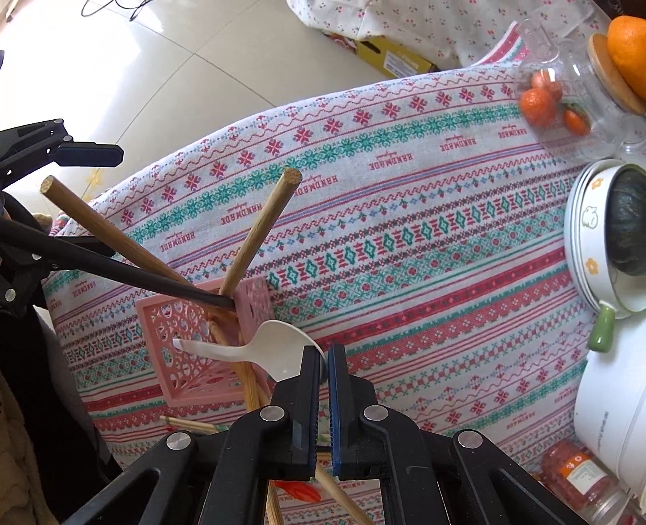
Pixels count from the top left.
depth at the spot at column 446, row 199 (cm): 25.3
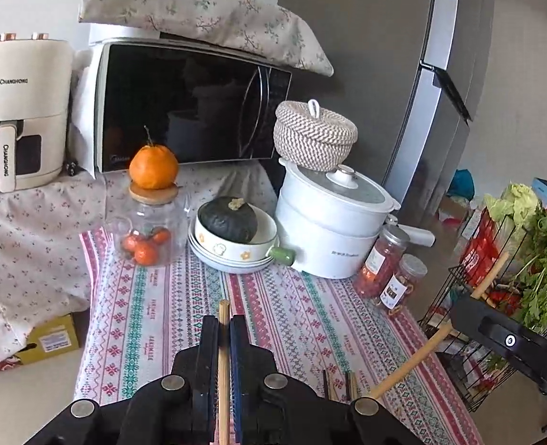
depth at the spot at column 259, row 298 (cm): 48.5
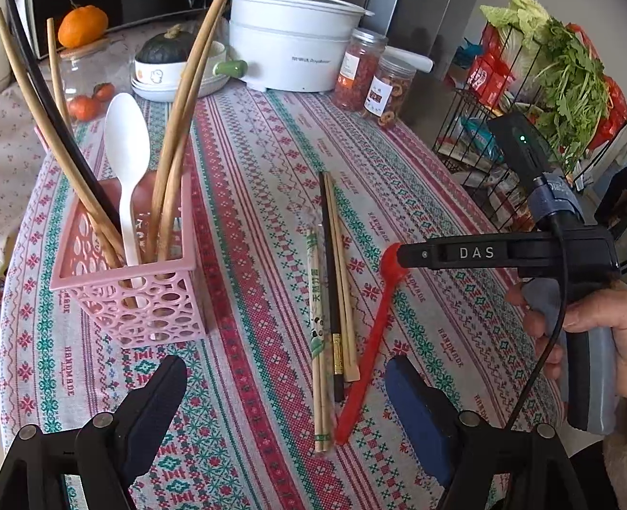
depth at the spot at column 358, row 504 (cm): 14.6
